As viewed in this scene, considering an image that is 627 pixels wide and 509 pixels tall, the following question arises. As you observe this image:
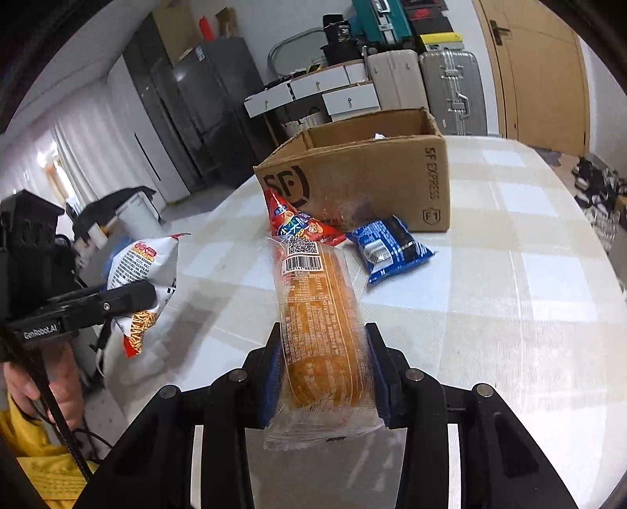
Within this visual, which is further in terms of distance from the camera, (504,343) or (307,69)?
(307,69)

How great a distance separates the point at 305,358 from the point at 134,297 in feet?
0.42

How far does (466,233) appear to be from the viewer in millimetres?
215

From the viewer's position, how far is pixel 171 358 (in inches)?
8.61

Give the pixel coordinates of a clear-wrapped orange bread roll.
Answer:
(321,328)

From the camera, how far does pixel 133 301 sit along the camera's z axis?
12.5 cm

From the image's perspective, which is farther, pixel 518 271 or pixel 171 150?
pixel 171 150

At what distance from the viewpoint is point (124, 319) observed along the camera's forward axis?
12.4 cm

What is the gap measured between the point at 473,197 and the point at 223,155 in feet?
8.59

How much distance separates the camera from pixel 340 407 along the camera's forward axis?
0.272 ft

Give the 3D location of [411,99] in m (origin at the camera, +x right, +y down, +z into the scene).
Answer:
(0.585, -1.174, 1.242)

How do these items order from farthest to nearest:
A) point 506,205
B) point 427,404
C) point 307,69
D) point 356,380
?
point 307,69 > point 506,205 > point 356,380 > point 427,404

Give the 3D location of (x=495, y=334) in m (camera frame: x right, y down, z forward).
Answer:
(0.122, 0.045, 0.137)

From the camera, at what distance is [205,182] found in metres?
2.67

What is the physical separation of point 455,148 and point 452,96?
4.171ft

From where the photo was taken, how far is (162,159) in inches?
99.92

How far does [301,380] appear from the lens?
8.6 centimetres

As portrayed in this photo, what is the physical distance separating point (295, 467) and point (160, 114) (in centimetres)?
345.4
